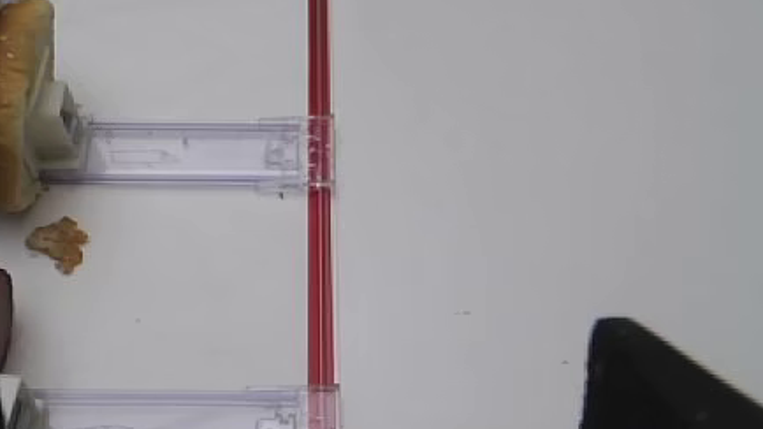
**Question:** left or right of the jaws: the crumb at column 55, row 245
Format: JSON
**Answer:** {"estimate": "left"}

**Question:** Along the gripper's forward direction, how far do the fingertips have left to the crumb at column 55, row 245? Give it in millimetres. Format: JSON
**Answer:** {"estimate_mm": 219}

